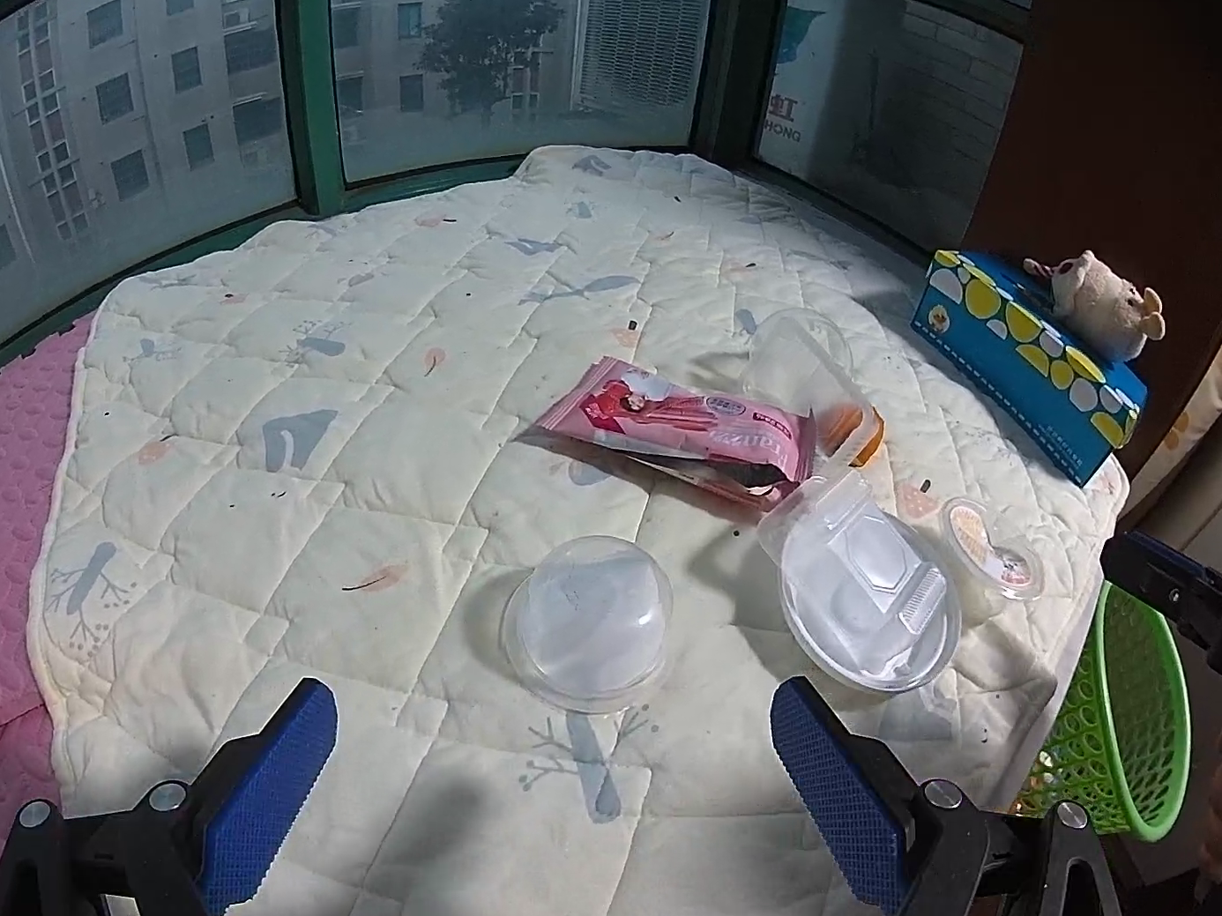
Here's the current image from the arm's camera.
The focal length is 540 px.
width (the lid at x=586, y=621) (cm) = 7
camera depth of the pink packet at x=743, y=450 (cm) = 23
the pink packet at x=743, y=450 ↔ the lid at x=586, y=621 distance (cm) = 11
